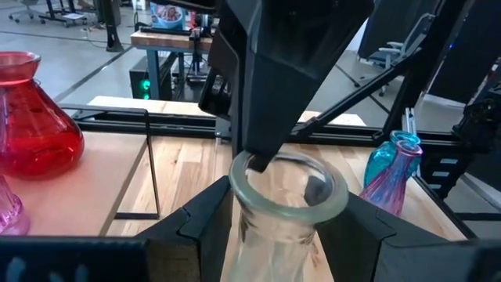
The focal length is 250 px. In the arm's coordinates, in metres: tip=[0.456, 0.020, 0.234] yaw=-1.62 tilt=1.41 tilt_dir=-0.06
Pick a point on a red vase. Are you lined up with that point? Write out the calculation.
Red vase: pixel (41, 133)
Spot straight below the gripper: (275, 187)
Offset right in the image ≈ -0.187 m
Offset up in the image ≈ 0.102 m
Image right, in the arm's axes = (cos(yaw), sin(yaw)) = (cos(-1.62), sin(-1.62)) = (-0.049, -0.999)
Image up, in the arm's axes = (-sin(yaw), cos(yaw)) = (0.999, -0.049)
Move = offset right · image right + offset up · image up = -0.187 · (-0.049, -0.999) + 0.102 · (0.999, -0.049) = (0.111, 0.182) m
New position = tip + move = (0.456, 0.020) + (0.111, 0.182) = (0.567, 0.202) m
Length of the move = √(0.111² + 0.182²) = 0.213 m
Lined up (within 0.02 m)? 0.213 ≥ 0.02, so no
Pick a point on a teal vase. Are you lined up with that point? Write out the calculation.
Teal vase: pixel (381, 157)
Spot straight below the gripper: (275, 187)
Offset right in the image ≈ 0.215 m
Offset up in the image ≈ 0.269 m
Image right, in the arm's axes = (cos(yaw), sin(yaw)) = (cos(-1.62), sin(-1.62)) = (-0.049, -0.999)
Image up, in the arm's axes = (-sin(yaw), cos(yaw)) = (0.999, -0.049)
Move = offset right · image right + offset up · image up = 0.215 · (-0.049, -0.999) + 0.269 · (0.999, -0.049) = (0.258, -0.228) m
New position = tip + move = (0.456, 0.020) + (0.258, -0.228) = (0.714, -0.208) m
Length of the move = √(0.258² + (-0.228)²) = 0.344 m
Lined up (within 0.02 m)? 0.344 ≥ 0.02, so no
